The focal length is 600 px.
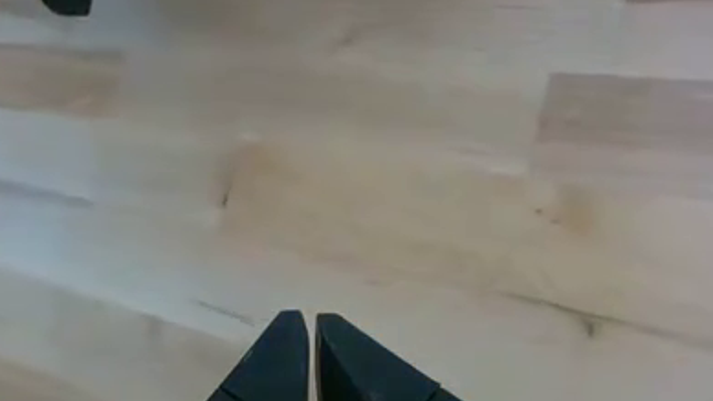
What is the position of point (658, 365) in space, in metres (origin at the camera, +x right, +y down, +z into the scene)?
(0.095, 0.053, 0.202)

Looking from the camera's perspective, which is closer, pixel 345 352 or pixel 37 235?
pixel 345 352

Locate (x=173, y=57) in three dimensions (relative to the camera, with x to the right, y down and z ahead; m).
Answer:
(-0.097, -0.075, 0.308)

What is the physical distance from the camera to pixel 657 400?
199mm

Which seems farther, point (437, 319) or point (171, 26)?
point (171, 26)

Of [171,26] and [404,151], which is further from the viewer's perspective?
[171,26]

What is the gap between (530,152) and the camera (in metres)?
0.237

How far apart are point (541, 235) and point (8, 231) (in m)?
0.270

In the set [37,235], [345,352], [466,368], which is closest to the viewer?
[345,352]

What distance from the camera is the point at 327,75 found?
10.83 inches

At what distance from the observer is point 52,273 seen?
28.6 centimetres

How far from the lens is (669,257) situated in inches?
8.34

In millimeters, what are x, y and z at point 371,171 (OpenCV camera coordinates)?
(5, -12, 253)

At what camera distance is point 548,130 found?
23.8 cm

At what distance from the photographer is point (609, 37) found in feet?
0.798

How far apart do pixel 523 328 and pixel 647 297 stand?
4.0 cm

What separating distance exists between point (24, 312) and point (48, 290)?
0.019 metres

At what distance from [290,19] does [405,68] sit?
0.067m

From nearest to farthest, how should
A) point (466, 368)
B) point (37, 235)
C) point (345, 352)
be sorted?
1. point (345, 352)
2. point (466, 368)
3. point (37, 235)

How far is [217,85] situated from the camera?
0.961 feet

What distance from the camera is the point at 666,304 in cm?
20.7

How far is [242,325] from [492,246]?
0.345 feet
